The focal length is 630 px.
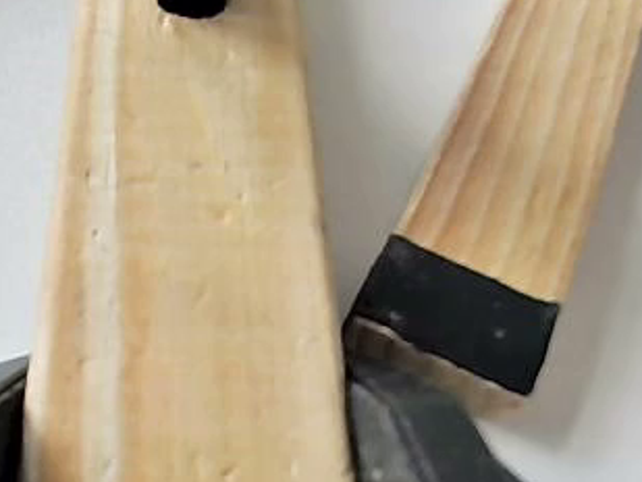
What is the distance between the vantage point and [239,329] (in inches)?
3.26

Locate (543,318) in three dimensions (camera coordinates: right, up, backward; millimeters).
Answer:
(31, -12, -97)

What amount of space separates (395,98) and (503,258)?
0.135ft

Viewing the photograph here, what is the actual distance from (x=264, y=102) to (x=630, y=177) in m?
0.07

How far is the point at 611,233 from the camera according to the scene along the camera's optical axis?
4.72 inches

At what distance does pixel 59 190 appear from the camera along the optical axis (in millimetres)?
90

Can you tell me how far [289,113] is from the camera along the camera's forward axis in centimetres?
10.5

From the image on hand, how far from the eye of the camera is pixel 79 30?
10.6 cm

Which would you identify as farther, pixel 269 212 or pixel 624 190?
pixel 624 190

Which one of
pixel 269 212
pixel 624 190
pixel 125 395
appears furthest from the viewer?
pixel 624 190

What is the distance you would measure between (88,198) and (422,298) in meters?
0.05

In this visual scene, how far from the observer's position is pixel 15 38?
11.8 cm

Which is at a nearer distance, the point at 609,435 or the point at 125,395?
the point at 125,395

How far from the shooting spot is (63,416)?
0.07 m

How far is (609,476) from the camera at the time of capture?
0.310ft

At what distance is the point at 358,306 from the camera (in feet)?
0.30

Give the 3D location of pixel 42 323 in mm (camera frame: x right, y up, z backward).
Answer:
(-37, -11, -78)

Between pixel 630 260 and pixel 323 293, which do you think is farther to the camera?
pixel 630 260

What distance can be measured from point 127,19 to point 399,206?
0.06 m

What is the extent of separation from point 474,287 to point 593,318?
2.5 cm

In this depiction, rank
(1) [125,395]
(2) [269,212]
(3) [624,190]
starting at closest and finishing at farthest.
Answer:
1. (1) [125,395]
2. (2) [269,212]
3. (3) [624,190]

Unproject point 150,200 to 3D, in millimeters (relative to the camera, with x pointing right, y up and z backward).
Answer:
(-25, 6, -91)

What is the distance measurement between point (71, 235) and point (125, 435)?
0.03m
